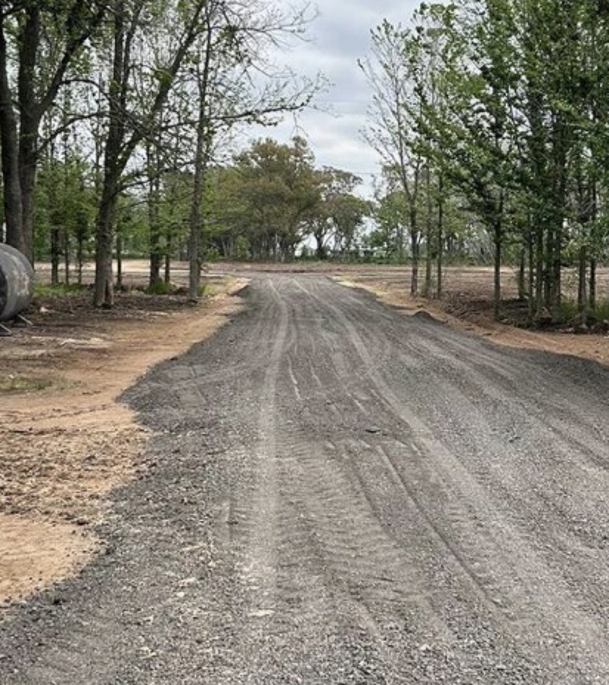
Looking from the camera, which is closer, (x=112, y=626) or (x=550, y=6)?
(x=112, y=626)

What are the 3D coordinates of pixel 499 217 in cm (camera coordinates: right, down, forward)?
(443, -286, 1863)

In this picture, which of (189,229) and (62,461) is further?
(189,229)

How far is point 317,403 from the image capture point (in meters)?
8.74

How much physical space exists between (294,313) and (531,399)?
12.3 m

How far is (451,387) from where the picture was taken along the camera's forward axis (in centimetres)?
971

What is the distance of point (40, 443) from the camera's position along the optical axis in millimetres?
7329

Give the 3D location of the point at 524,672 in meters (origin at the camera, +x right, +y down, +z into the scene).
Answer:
(0.82, 1.20, 3.29)

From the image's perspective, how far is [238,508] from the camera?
535cm

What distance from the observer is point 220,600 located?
4.02 meters

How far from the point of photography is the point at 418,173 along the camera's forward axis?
27.9 metres

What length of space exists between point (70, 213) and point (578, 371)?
19.7 meters

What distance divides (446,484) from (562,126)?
41.5 feet

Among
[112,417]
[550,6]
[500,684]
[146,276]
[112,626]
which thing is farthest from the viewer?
[146,276]

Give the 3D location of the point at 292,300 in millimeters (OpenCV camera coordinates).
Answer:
(-356, -1395, 26229)

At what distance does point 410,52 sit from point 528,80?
762cm

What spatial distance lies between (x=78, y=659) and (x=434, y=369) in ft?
26.5

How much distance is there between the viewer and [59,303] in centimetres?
2331

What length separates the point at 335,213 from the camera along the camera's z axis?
7478cm

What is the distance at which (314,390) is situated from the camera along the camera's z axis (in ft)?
31.3

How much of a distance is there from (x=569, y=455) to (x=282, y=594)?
3.33 meters

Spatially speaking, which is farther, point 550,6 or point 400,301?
point 400,301

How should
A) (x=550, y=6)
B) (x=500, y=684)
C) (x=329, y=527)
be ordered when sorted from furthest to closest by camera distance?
(x=550, y=6), (x=329, y=527), (x=500, y=684)
